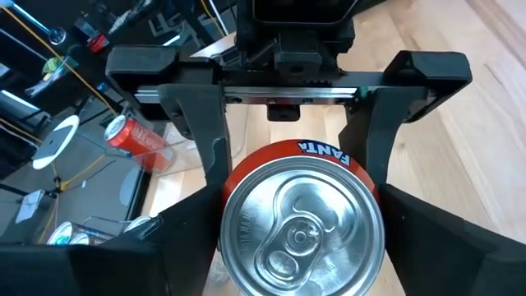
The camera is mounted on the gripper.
estimated width of the red-and-silver aluminium can at 128,136	5 centimeters.
